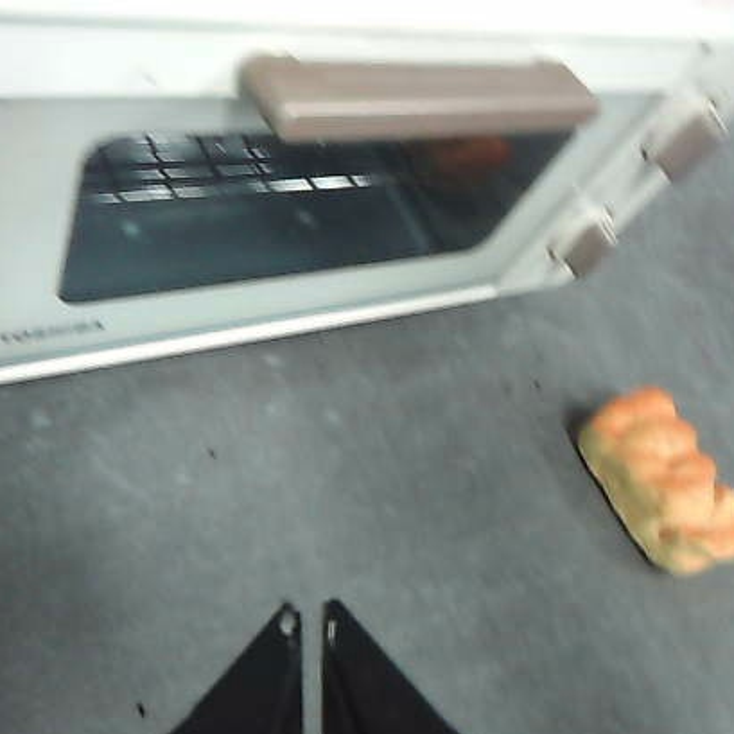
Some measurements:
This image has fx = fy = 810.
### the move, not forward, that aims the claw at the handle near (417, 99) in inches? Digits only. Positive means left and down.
[-1.3, -3.1]

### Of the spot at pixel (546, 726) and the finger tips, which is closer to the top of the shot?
the finger tips

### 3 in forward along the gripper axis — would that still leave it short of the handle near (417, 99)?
yes

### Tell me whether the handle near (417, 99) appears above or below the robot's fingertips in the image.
above

